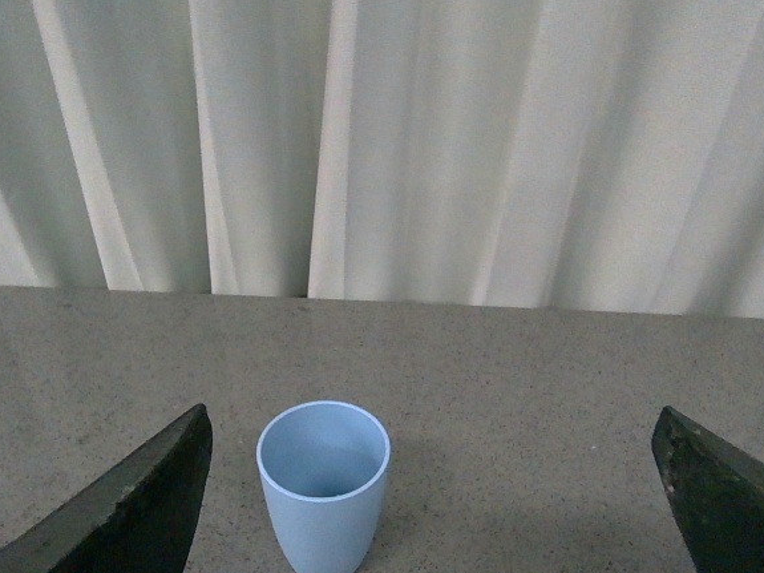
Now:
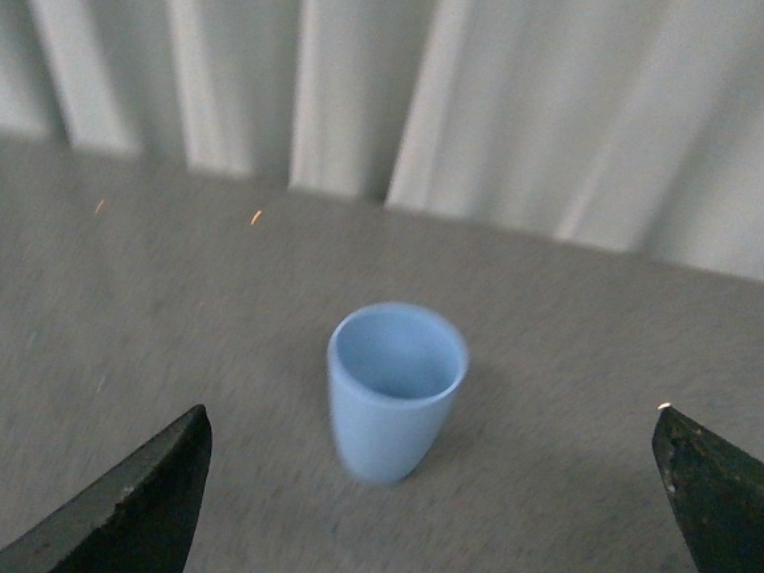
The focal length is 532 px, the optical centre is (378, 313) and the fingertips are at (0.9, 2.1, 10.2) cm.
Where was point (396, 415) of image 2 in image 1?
[334, 509]
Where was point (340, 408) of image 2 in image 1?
[279, 515]
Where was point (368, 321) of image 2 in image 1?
[291, 423]
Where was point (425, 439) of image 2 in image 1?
[369, 527]
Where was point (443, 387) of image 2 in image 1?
[372, 473]
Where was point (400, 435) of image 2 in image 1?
[342, 528]
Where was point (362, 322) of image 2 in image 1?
[285, 426]
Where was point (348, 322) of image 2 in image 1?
[271, 428]
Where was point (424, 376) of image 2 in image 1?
[354, 466]
